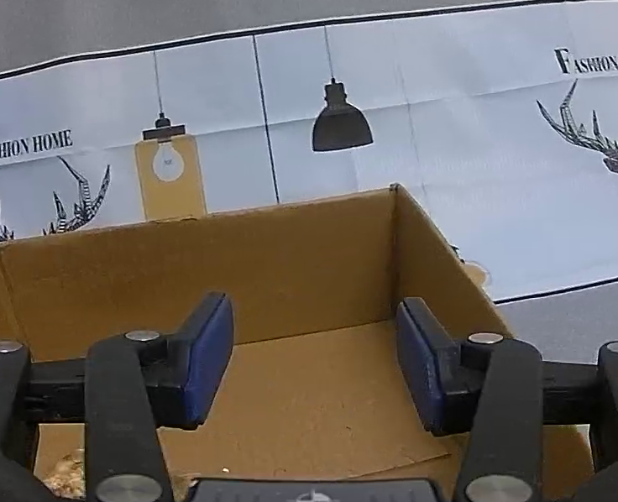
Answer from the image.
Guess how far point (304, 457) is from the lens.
about 35.0cm

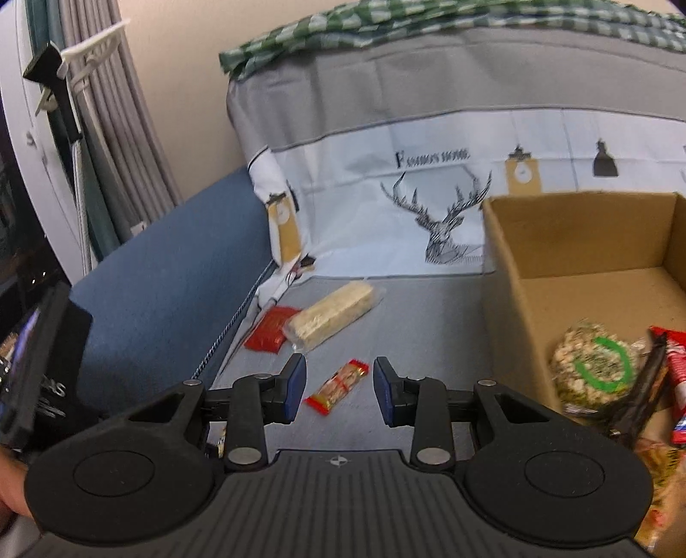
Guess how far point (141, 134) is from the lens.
about 73.4cm

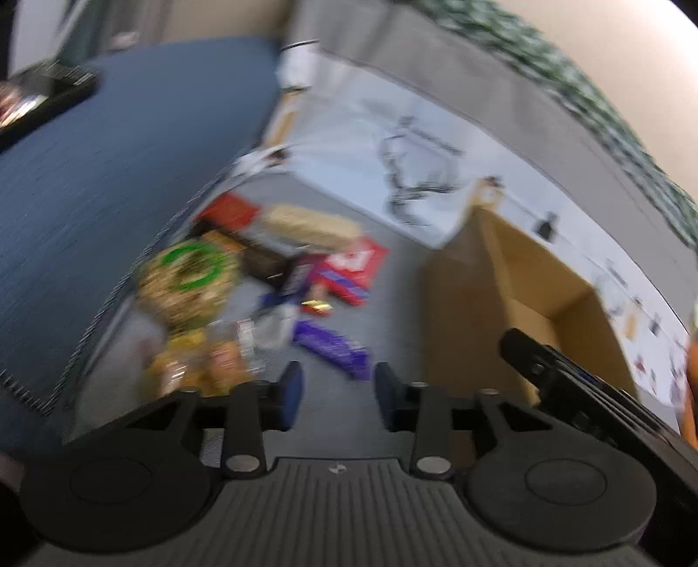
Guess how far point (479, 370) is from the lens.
about 25.9cm

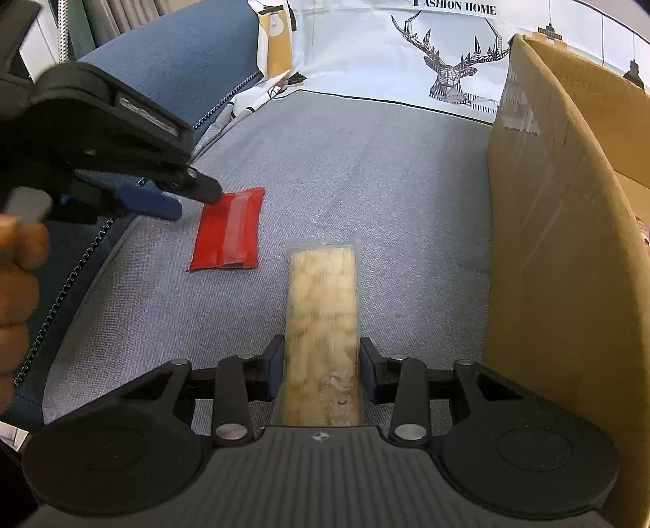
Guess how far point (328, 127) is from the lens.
about 30.5cm

